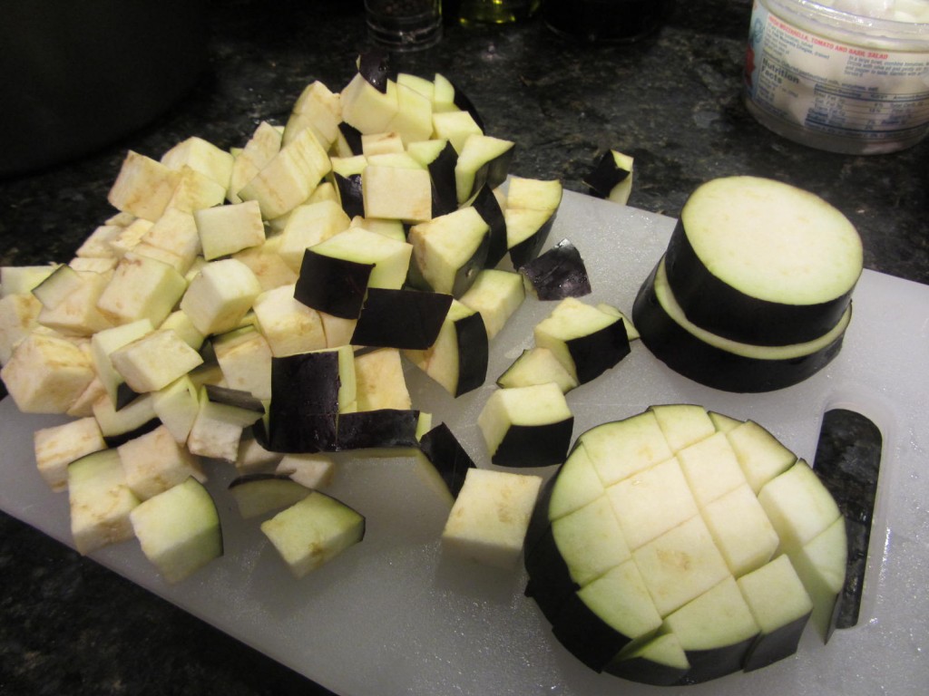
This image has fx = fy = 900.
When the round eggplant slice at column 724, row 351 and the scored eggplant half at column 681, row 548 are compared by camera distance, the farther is the round eggplant slice.
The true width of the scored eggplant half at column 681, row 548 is ten centimetres.
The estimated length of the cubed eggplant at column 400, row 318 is three centimetres.
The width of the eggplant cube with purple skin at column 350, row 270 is three centimetres.
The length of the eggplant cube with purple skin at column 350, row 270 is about five centimetres.
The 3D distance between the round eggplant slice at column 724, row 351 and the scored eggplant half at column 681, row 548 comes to eight centimetres.
